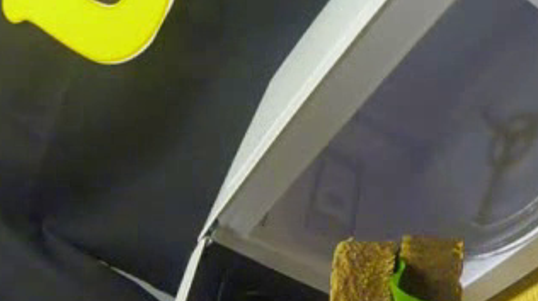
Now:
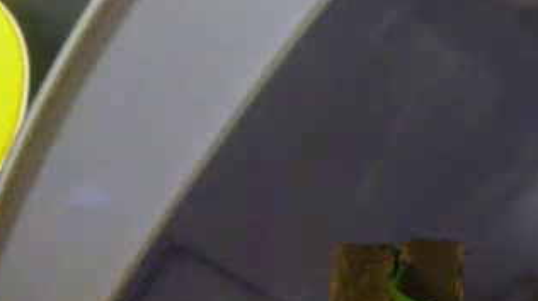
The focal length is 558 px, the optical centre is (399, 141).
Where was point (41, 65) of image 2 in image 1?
out of view
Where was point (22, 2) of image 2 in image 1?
out of view
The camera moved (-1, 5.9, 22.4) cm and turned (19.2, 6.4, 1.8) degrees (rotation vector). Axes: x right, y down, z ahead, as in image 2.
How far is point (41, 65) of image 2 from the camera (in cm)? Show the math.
In image 1: out of view, so can't triangulate
Depth by eye ≈ 47.8 cm
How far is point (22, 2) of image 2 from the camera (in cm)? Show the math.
In image 1: out of view, so can't triangulate
Depth by eye ≈ 46.0 cm
